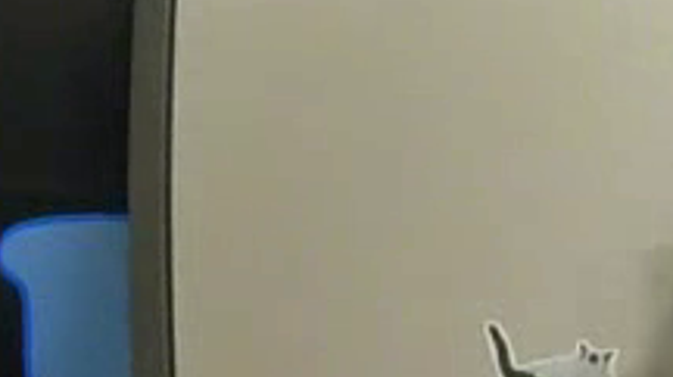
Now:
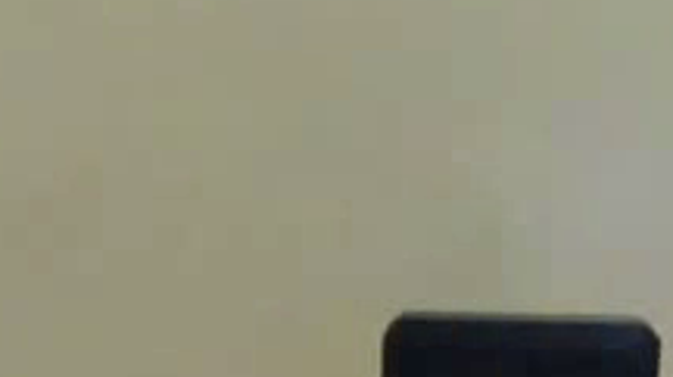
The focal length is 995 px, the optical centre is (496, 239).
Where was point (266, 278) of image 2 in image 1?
[625, 202]
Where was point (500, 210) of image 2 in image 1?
out of view
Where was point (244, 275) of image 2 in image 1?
[617, 201]
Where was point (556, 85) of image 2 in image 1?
out of view
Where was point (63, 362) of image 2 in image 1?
[544, 239]
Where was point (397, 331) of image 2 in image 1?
out of view
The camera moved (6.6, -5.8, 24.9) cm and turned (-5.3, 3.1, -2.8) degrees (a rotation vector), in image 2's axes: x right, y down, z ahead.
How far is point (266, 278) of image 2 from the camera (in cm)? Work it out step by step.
Match in image 1: (625, 202)
Lens distortion: too large to triangulate
Estimated depth ~ 14.5 cm
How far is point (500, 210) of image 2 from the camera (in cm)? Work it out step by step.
Match in image 1: out of view, so can't triangulate
Estimated depth ~ 14.6 cm
